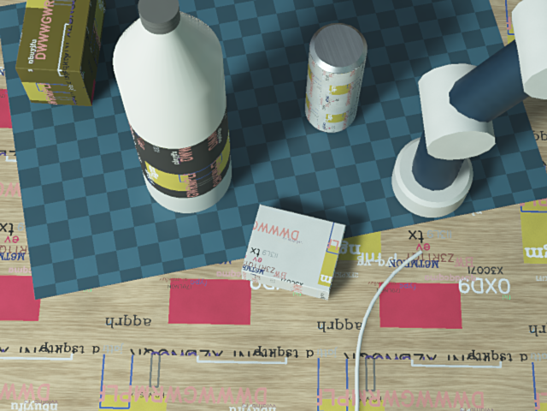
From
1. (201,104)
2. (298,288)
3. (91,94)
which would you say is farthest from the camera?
(91,94)

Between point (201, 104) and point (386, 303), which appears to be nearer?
point (201, 104)

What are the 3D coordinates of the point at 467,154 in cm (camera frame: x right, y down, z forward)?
(17.0, -4.4, 90.8)

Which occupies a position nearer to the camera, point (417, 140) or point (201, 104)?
point (201, 104)

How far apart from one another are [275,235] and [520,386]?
0.888 ft

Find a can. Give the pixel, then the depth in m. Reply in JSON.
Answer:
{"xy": [334, 76], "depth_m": 0.954}

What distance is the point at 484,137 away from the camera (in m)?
0.877

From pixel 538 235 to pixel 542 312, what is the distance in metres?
0.079

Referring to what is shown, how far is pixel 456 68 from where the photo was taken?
884 millimetres

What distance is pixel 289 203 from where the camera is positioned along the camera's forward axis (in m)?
1.041

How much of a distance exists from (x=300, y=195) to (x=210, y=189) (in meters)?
0.098

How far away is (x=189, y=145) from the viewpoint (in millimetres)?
891

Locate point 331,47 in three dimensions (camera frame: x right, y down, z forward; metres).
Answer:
(0.053, -0.145, 0.953)

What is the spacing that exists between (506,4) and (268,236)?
0.379 meters

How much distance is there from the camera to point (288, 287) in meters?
0.998

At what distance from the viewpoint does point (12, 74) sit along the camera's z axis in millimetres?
1092

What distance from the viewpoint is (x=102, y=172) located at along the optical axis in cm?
105.2

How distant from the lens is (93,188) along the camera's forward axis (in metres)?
1.046
